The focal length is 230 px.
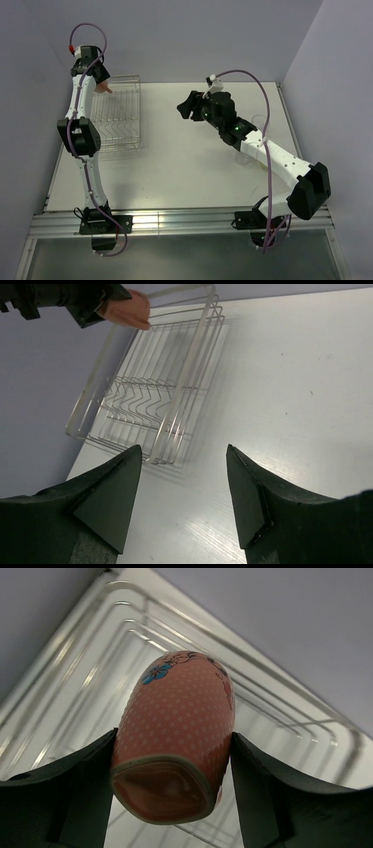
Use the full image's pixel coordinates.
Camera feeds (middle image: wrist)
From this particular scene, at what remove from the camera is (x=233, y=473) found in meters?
0.122

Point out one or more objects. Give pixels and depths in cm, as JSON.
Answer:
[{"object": "rack", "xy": [157, 400], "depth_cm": 58.9}, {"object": "mug", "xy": [129, 311], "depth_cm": 47.5}]

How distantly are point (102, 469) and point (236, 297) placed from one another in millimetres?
588

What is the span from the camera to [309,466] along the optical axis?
0.360 metres

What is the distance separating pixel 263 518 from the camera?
7.1cm

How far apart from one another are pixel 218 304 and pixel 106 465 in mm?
603

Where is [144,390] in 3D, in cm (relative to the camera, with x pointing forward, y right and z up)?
(63.3, -12.8, 9.1)

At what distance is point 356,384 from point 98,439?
621 mm

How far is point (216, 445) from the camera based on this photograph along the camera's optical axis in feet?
1.506

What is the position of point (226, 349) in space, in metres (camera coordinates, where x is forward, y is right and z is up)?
(0.531, 0.082, 0.170)

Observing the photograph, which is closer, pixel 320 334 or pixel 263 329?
pixel 320 334

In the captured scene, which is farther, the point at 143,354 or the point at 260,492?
the point at 143,354

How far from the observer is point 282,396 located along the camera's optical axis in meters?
0.423

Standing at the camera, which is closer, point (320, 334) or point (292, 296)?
point (320, 334)

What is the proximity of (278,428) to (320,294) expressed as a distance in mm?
290

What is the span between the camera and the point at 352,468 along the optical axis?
32.9 centimetres

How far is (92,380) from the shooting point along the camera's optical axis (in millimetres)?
598

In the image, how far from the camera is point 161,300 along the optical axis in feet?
2.286
